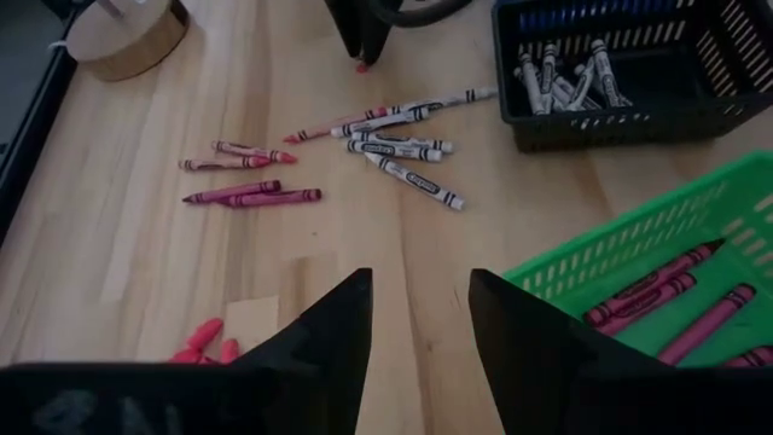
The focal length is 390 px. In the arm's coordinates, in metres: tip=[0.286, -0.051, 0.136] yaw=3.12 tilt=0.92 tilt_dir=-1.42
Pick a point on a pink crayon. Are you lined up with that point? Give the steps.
Pink crayon: pixel (742, 294)
Going straight down, the gripper lands at: (461, 378)
Gap right in the picture ≈ 0.151 m
Gap up in the picture ≈ 0.032 m
Picture right, in the arm's axes = (cos(yaw), sin(yaw)) = (cos(3.12), sin(3.12)) = (-1.000, 0.022)
Picture up, in the arm's axes = (-sin(yaw), cos(yaw)) = (-0.022, -1.000)
Move = gap right · picture right + gap up · picture up = 0.151 · (-1.000, 0.022) + 0.032 · (-0.022, -1.000) = (-0.152, -0.029) m
Goal = tip + move = (0.286, -0.051) + (-0.152, -0.029) = (0.134, -0.080) m
Length of the move = √((-0.152)² + (-0.029)²) = 0.155 m
Lined up (within 0.02 m)? 0.155 ≥ 0.02, so no
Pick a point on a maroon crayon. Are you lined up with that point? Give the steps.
Maroon crayon: pixel (650, 300)
Going straight down, the gripper lands at: (461, 378)
Gap right in the picture ≈ 0.107 m
Gap up in the picture ≈ 0.033 m
Picture right, in the arm's axes = (cos(yaw), sin(yaw)) = (cos(3.12), sin(3.12)) = (-1.000, 0.022)
Picture up, in the arm's axes = (-sin(yaw), cos(yaw)) = (-0.022, -1.000)
Move = gap right · picture right + gap up · picture up = 0.107 · (-1.000, 0.022) + 0.033 · (-0.022, -1.000) = (-0.108, -0.031) m
Goal = tip + move = (0.286, -0.051) + (-0.108, -0.031) = (0.178, -0.082) m
Length of the move = √((-0.108)² + (-0.031)²) = 0.112 m
Lined up (within 0.02 m)? 0.112 ≥ 0.02, so no
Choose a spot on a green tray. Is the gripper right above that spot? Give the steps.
Green tray: pixel (720, 207)
Going straight down, the gripper lands at: (461, 378)
Gap right in the picture ≈ 0.151 m
Gap up in the picture ≈ 0.076 m
Picture right, in the arm's axes = (cos(yaw), sin(yaw)) = (cos(3.12), sin(3.12)) = (-1.000, 0.022)
Picture up, in the arm's axes = (-sin(yaw), cos(yaw)) = (-0.022, -1.000)
Move = gap right · picture right + gap up · picture up = 0.151 · (-1.000, 0.022) + 0.076 · (-0.022, -1.000) = (-0.153, -0.073) m
Goal = tip + move = (0.286, -0.051) + (-0.153, -0.073) = (0.133, -0.124) m
Length of the move = √((-0.153)² + (-0.073)²) = 0.170 m
Lined up (within 0.02 m)? 0.170 ≥ 0.02, so no
